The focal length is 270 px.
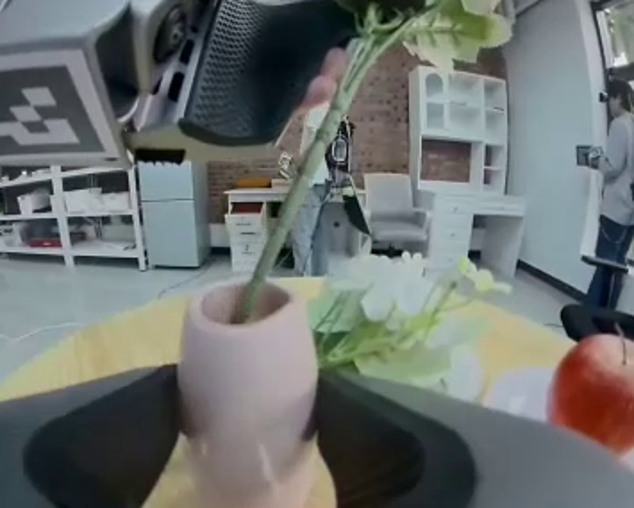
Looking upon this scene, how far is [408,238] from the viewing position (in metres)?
2.23

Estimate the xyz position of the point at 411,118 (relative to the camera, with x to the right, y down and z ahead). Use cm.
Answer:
(97.2, -130.2, 251.1)

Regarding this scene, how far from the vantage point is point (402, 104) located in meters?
2.54

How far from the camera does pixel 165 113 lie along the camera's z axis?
0.263 feet

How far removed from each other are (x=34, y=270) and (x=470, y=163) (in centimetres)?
476.0

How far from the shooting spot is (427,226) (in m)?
2.29

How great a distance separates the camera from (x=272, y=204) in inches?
100.37

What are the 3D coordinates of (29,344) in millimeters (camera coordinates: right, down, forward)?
(-1666, 581, 1007)

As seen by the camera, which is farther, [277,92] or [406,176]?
[406,176]

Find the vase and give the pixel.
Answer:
(249, 401)

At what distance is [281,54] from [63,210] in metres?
3.19

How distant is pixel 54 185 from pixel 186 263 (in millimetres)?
1668

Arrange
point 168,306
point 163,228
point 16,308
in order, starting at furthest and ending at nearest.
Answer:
point 163,228 → point 16,308 → point 168,306

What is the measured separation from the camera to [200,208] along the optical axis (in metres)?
2.39

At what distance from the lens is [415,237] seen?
2.24 m

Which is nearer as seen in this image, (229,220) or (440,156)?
(229,220)

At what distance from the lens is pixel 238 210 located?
7.354 feet

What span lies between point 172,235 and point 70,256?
127.9 centimetres
